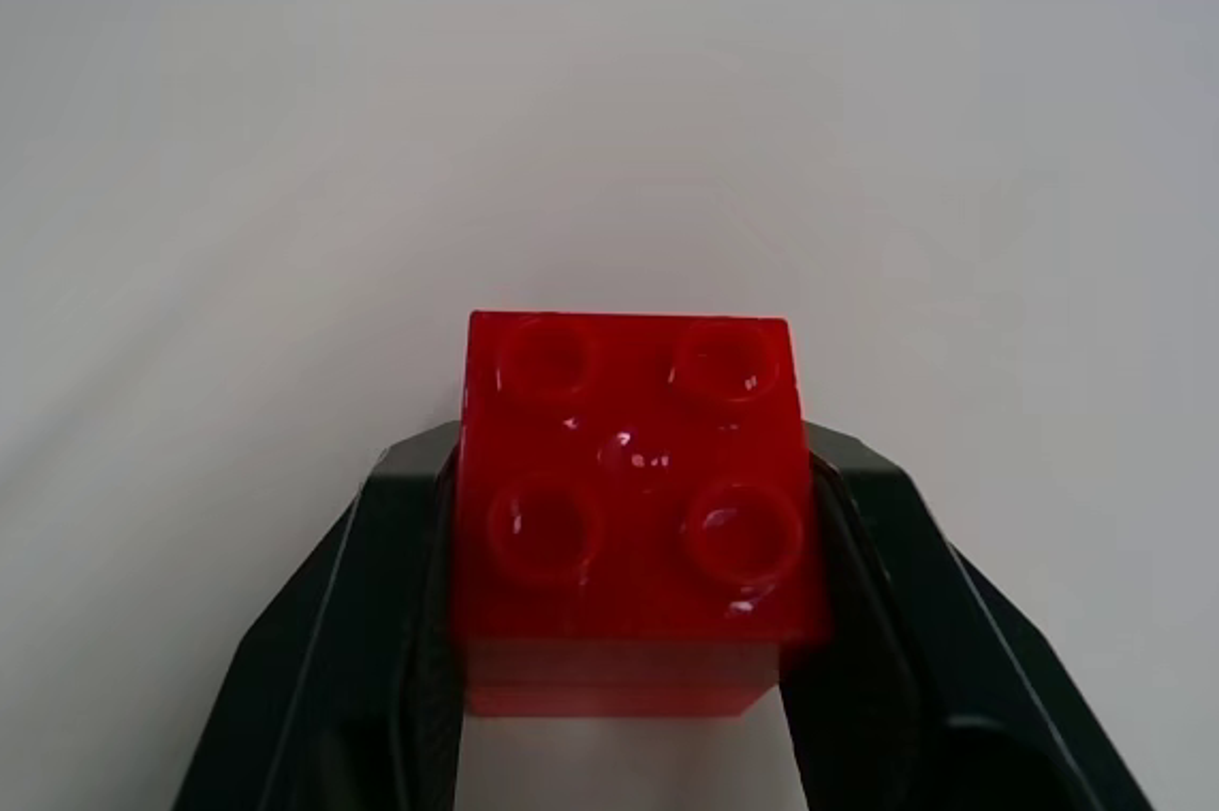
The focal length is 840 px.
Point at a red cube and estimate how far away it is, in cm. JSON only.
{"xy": [639, 562], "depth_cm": 7.1}
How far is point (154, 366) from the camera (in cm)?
12.8
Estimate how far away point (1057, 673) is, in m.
0.060
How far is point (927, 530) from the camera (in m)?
0.068
